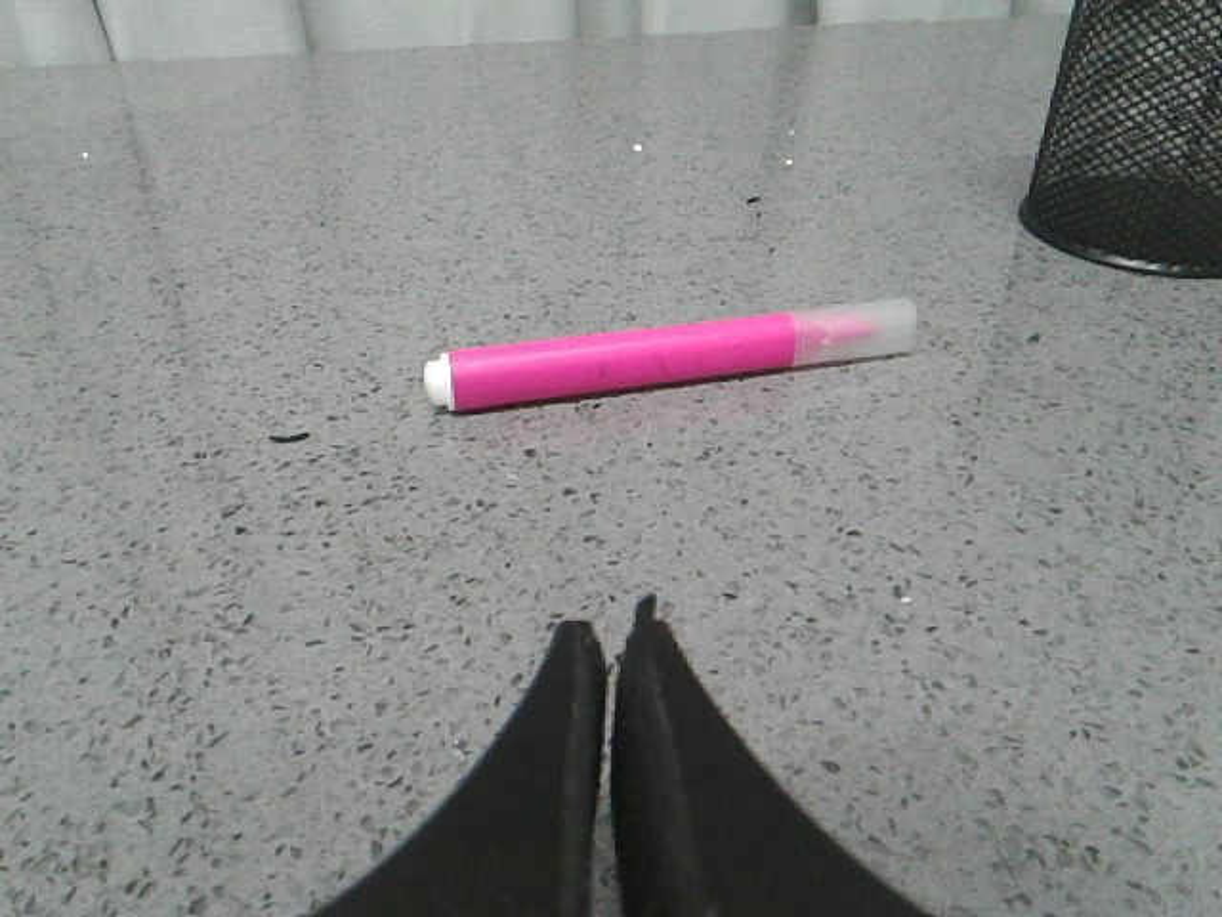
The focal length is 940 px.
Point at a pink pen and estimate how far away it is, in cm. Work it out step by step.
Pixel: (669, 352)
Endpoints: (423, 385), (916, 329)
Size in the image = sqrt((916 - 423)^2 + (385 - 329)^2) = 496 px
Physical size: about 13.6 cm
Depth = focal length * physical size / size in the image = 940 * 13.6 / 496 = 25.8 cm
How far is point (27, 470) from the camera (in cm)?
22.4
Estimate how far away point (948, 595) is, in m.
0.19
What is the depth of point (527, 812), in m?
0.07
